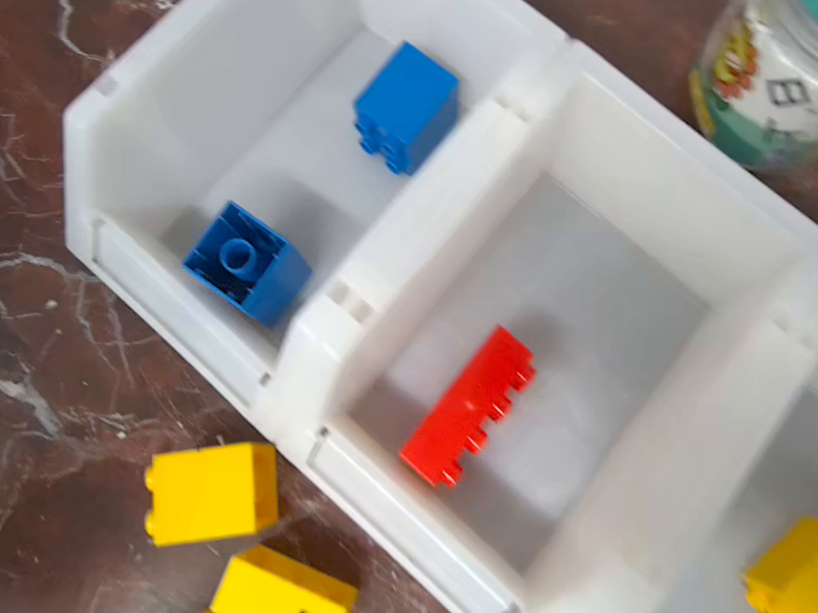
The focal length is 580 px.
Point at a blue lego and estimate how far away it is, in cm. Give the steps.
Position in the image: (244, 259)
Endpoints: (225, 298), (276, 232)
Size in the image = √((276 − 225)² + (298 − 232)²) = 83 px
True size ≈ 3.3 cm
Depth = focal length × true size / size in the image = 580 × 3.3 / 83 = 23.1 cm
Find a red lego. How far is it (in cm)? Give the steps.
Position in the image: (497, 370)
Endpoints: (421, 475), (522, 344)
Size in the image = √((522 − 421)² + (475 − 344)²) = 165 px
True size ≈ 6.3 cm
Depth = focal length × true size / size in the image = 580 × 6.3 / 165 = 22.1 cm
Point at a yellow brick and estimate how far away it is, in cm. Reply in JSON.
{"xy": [210, 486], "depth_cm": 22.8}
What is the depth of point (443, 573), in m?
0.217
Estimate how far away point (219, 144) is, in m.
0.270
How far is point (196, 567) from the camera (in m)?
0.251
